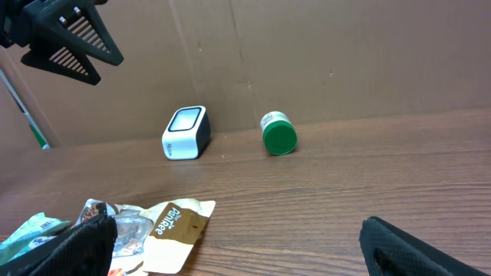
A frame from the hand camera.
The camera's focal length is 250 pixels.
Operator: Am I, at my fingertips, closer than 70 centimetres to the green lid?
Robot: yes
